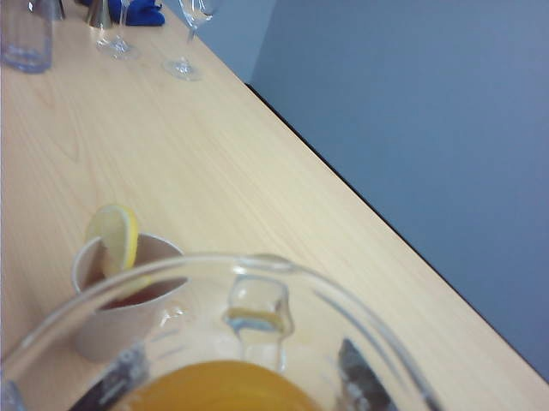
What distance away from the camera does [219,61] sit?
85.5 cm

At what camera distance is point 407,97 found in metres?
1.66

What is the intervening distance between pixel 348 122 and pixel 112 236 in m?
1.80

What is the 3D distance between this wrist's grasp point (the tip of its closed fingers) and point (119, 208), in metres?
0.21

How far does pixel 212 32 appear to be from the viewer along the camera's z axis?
220.6cm

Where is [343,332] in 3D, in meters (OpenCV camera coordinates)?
(0.068, 0.137, 0.415)

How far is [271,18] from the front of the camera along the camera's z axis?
2.37 metres

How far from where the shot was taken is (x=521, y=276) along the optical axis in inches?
55.99

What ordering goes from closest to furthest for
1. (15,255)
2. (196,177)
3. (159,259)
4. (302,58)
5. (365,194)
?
1. (159,259)
2. (15,255)
3. (196,177)
4. (365,194)
5. (302,58)

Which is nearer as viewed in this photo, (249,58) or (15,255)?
(15,255)

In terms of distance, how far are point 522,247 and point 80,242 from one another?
4.840ft

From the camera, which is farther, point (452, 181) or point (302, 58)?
point (302, 58)

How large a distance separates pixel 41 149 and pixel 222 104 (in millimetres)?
326

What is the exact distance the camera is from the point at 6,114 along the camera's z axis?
481 mm

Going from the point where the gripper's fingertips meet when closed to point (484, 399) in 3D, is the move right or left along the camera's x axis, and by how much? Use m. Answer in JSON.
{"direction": "right", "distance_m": 0.226}

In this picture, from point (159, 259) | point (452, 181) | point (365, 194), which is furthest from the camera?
point (365, 194)

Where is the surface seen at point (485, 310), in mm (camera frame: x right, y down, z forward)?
(818, 421, 1553)

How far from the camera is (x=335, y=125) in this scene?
2035 millimetres

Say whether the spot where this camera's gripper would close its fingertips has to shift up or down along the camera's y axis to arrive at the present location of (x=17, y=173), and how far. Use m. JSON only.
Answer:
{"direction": "up", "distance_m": 0.070}

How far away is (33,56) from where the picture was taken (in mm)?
558

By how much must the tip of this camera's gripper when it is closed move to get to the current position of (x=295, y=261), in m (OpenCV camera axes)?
(0.028, 0.032, 0.373)

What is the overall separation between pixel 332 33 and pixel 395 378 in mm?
1893

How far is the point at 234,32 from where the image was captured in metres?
2.30

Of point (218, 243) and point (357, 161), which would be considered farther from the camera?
point (357, 161)

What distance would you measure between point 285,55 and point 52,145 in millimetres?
2040

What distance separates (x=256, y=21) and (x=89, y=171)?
2.14 m

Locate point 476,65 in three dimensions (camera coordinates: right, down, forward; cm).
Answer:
(70.8, -50.0, 141.0)
